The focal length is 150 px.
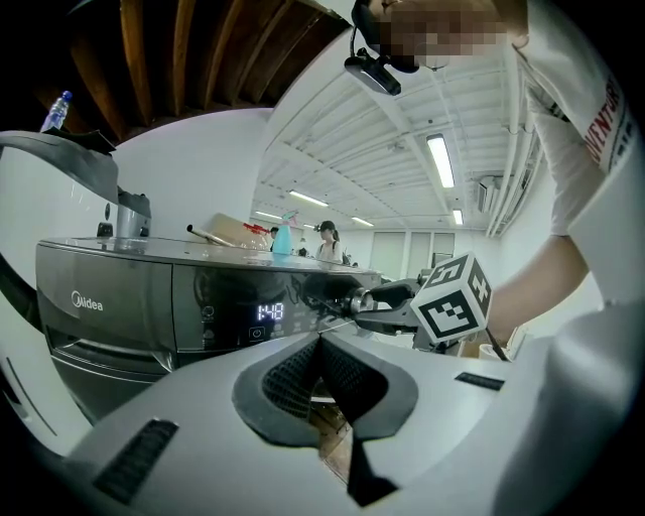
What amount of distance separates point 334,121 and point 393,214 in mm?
3512

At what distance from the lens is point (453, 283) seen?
11.9 centimetres

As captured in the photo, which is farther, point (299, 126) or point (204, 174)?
point (299, 126)

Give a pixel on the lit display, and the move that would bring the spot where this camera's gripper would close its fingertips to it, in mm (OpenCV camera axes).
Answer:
[268,312], offset (-68, 11, 59)

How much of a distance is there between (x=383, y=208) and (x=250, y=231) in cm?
416.8

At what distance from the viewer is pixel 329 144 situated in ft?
6.915

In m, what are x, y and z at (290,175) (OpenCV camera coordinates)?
(-0.683, -1.935, 3.271)

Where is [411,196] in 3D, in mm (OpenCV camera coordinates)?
(2222, -1522, 3224)

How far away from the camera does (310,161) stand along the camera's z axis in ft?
8.395

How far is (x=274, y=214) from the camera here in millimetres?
5387

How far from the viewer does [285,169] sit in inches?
118.88

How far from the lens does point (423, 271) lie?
0.199 metres

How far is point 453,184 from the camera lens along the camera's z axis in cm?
179.3

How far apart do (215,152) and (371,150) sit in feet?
7.106

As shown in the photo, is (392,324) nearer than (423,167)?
Yes

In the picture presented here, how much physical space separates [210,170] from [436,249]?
5.509 meters

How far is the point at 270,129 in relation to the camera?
5.087 feet

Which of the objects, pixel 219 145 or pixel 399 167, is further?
pixel 399 167
